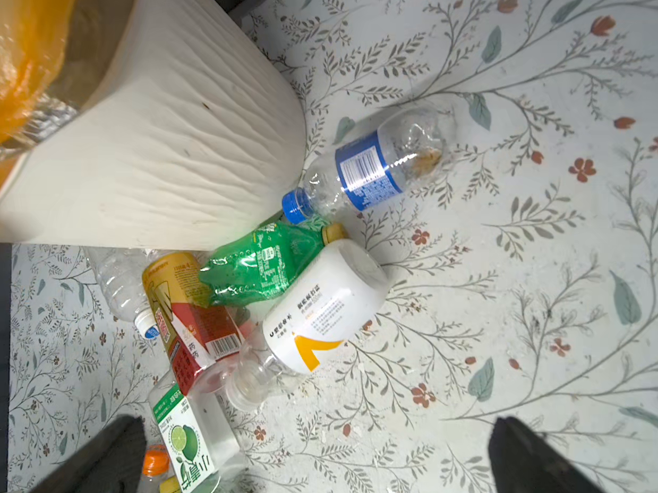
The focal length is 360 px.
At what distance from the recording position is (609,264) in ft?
0.85

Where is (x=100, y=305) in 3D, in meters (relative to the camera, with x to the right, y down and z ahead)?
(-0.347, 0.083, 0.534)

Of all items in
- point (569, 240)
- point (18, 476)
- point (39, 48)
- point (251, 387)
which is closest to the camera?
point (39, 48)

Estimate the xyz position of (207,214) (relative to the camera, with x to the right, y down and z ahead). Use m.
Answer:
(-0.107, -0.027, 0.309)

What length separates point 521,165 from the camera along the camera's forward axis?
0.29 metres

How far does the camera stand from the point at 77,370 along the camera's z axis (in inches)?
21.41

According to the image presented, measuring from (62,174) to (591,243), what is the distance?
1.145 ft

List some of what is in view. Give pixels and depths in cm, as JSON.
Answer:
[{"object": "blue-labelled bottle", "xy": [369, 165], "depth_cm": 29.0}, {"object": "bin", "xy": [157, 143], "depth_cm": 22.7}]

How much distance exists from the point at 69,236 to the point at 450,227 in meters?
0.29

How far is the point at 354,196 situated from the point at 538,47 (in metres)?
0.19

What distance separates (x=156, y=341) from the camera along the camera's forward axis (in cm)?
47.1

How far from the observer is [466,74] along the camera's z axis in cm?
31.7

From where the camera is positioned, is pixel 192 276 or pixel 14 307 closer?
pixel 192 276

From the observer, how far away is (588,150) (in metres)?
0.27

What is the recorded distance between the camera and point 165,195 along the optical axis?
10.21 inches

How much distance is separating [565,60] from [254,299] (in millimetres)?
333

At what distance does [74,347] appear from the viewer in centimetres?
55.4

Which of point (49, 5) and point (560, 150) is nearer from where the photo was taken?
point (49, 5)
